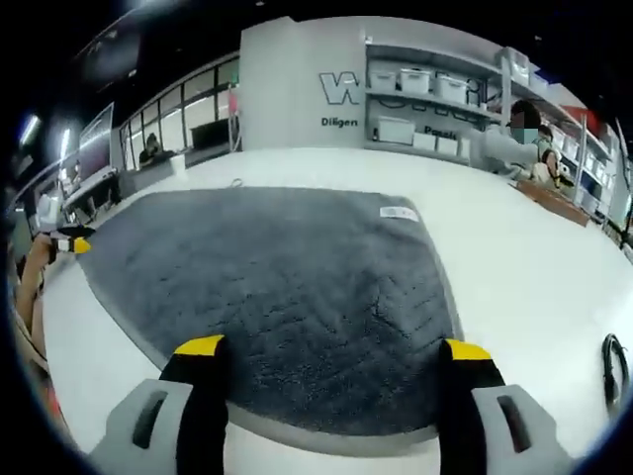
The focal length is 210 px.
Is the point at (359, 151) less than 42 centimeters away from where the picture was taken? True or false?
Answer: false
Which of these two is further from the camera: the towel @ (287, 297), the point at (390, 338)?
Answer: the towel @ (287, 297)
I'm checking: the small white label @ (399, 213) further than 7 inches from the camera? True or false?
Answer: true
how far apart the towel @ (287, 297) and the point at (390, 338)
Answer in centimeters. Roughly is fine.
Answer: Just about 8 centimeters.
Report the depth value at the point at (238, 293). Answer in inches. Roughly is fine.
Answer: 6 inches.
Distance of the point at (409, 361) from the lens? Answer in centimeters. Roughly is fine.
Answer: 10 centimeters.
